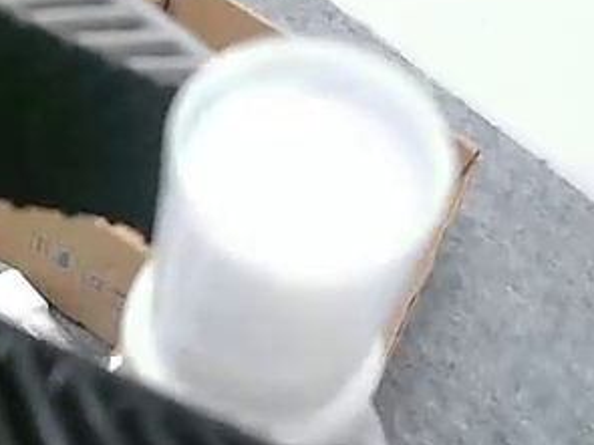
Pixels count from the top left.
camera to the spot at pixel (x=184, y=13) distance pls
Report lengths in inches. The spot at pixel (x=184, y=13) sits about 15.5 in away.
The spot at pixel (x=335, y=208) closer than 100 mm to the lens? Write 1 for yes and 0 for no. 1
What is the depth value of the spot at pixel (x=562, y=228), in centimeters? Somewhere near 44.5 cm.
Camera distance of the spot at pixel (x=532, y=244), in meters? It's roughly 0.428 m from the lens.
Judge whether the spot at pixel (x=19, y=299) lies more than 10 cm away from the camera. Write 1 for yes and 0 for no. 1
